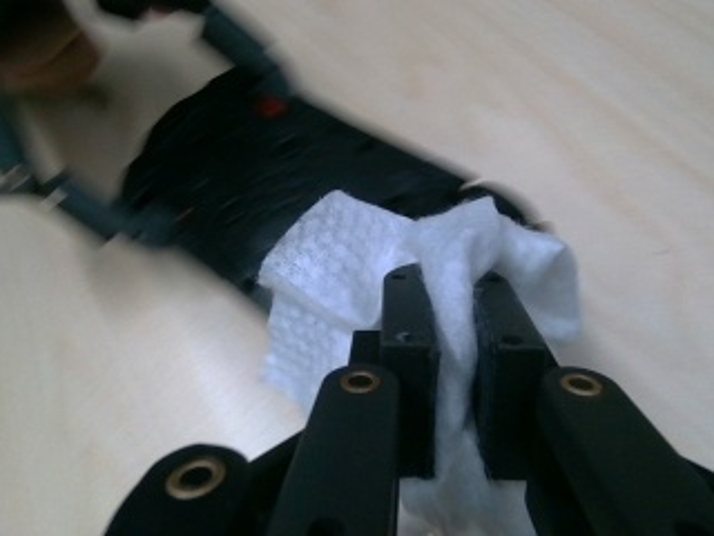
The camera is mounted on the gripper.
Please report the distance between the lens and pixel (645, 126). Roughly is fine.
18 cm
Please report the distance between the lens and the wipe at (427, 269). Roughly is fine.
9 cm
Please report the distance between the lens and pixel (101, 452). Roughly is fine.
16 cm
Please report the distance between the lens and pixel (703, 362). Roughly is fine.
13 cm
Please report the distance between the lens and pixel (92, 302). Roughly is fine.
19 cm
